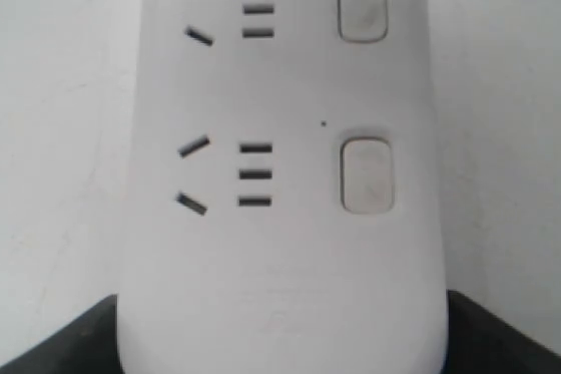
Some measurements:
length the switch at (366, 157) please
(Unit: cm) Estimated 1.7 centimetres.
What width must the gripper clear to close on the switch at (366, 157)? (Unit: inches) Somewhere near 0.4 inches.
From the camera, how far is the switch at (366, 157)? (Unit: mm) It's about 111 millimetres away.
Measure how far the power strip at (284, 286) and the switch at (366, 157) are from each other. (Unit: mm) My estimate is 34 millimetres.
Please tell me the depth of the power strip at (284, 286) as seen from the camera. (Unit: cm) 10.5 centimetres or so.
